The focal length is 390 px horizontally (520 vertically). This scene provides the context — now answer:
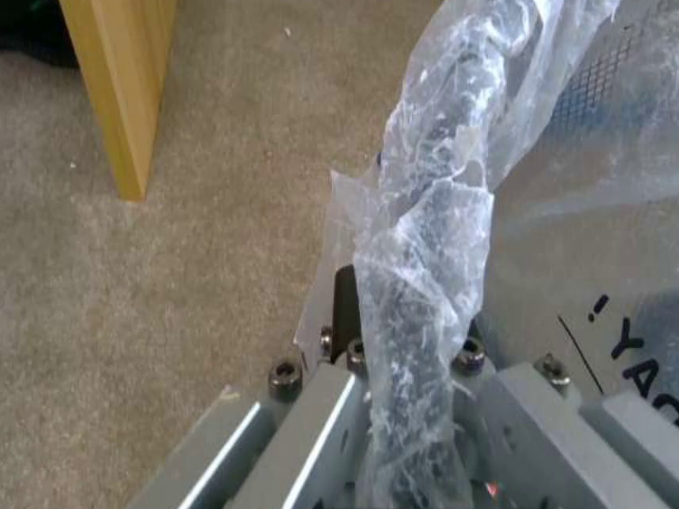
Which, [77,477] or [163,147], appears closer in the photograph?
[77,477]

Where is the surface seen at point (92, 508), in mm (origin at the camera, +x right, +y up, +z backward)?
(-195, -151, -309)

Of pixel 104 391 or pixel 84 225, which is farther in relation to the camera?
pixel 84 225

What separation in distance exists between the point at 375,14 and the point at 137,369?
0.604 metres

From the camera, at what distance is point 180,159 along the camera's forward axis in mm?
486

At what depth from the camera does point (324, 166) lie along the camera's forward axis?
520 millimetres

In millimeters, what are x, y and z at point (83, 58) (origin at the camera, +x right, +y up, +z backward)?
(-228, 131, -353)

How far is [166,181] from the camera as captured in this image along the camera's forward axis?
1.534ft

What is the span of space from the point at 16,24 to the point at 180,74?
0.209 meters

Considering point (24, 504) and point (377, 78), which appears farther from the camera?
point (377, 78)

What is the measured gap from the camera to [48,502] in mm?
307

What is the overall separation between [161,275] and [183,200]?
0.262ft

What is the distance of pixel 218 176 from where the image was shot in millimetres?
483

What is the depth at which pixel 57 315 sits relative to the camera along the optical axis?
0.376 m

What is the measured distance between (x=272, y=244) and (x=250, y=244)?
25 mm

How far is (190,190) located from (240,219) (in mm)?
67

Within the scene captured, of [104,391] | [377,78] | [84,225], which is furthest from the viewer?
[377,78]

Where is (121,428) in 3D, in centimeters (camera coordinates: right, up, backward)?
(-18.8, -11.4, -33.9)

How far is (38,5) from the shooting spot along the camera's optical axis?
55.3cm

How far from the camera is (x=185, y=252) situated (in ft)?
1.404

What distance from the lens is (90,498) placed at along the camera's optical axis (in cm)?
31.2

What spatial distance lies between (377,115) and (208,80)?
0.813 feet

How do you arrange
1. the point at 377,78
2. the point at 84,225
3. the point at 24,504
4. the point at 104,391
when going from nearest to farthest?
the point at 24,504 → the point at 104,391 → the point at 84,225 → the point at 377,78
